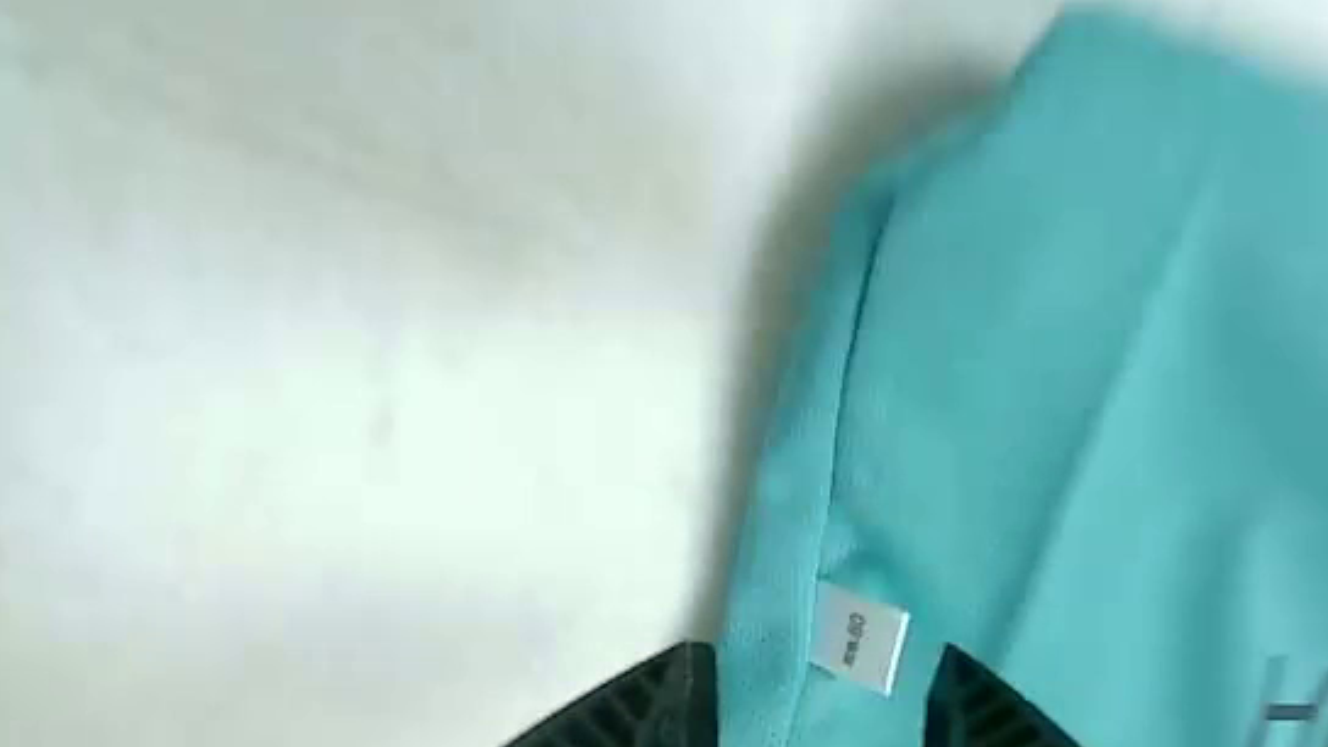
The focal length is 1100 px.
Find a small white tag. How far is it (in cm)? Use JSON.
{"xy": [860, 643], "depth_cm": 16.8}
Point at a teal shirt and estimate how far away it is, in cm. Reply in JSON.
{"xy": [1143, 504], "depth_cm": 16.1}
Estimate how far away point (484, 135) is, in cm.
15.8
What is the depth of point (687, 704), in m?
0.123
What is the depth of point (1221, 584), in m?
0.168
